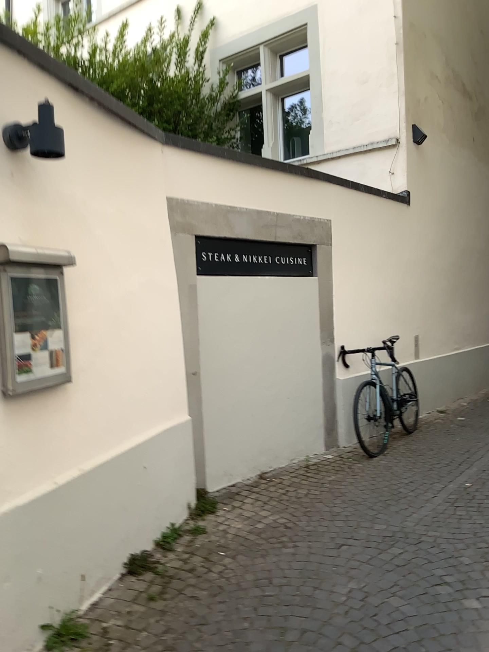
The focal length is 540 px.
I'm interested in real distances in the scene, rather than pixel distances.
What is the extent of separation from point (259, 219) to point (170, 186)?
94 cm

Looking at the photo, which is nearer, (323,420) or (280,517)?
(280,517)

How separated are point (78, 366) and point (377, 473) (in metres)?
2.73

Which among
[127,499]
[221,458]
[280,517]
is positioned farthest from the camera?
[221,458]

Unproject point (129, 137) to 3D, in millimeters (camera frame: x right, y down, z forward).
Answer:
(-695, -1121, 3271)

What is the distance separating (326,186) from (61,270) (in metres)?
3.15

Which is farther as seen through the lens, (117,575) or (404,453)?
(404,453)

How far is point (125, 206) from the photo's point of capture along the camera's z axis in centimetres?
315

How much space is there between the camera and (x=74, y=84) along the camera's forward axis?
8.77ft

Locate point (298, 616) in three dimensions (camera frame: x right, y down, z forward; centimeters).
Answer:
(23, 130, 243)

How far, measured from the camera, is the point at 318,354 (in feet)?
16.1

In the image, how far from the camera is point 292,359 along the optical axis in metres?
4.69

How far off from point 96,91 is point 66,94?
1.14 ft

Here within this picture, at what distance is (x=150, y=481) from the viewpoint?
10.3 feet

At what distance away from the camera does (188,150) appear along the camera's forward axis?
3.81 meters

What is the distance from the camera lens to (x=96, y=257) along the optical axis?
2818mm

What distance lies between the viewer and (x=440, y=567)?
2.81 metres

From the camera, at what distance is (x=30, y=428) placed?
2258mm

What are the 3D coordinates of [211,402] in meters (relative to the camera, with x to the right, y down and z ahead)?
(-0.25, 0.57, 3.98)

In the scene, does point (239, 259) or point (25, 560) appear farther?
point (239, 259)

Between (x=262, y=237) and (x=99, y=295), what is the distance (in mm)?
1907

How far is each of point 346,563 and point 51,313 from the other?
1.98m

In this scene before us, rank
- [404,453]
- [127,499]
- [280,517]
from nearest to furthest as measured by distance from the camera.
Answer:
[127,499]
[280,517]
[404,453]
